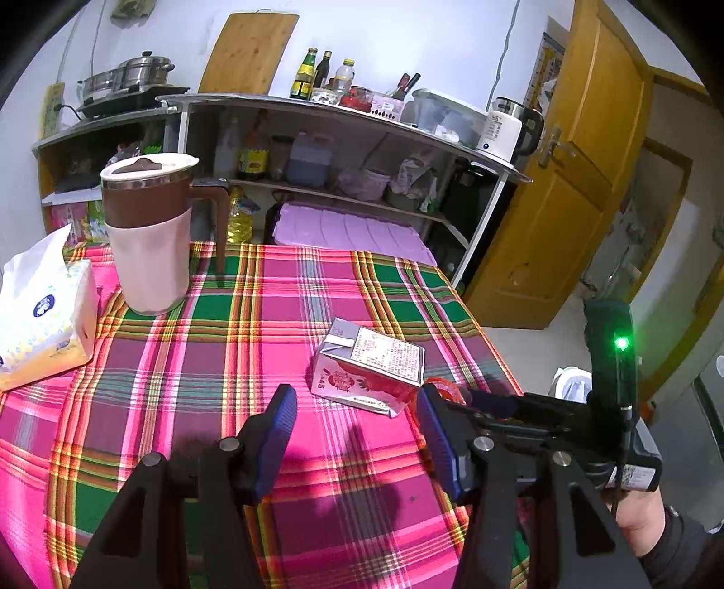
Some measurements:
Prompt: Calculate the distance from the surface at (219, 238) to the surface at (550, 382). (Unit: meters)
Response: About 1.461 m, straight-line.

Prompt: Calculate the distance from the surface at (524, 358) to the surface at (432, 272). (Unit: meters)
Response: About 1.099 m, straight-line.

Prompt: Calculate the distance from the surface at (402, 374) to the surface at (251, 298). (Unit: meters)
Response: About 0.174 m, straight-line.

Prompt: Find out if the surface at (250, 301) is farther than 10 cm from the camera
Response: yep

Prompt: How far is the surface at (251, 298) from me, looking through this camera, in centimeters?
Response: Looks like 26.9 cm.

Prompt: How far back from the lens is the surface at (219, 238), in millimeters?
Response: 228 mm, roughly.

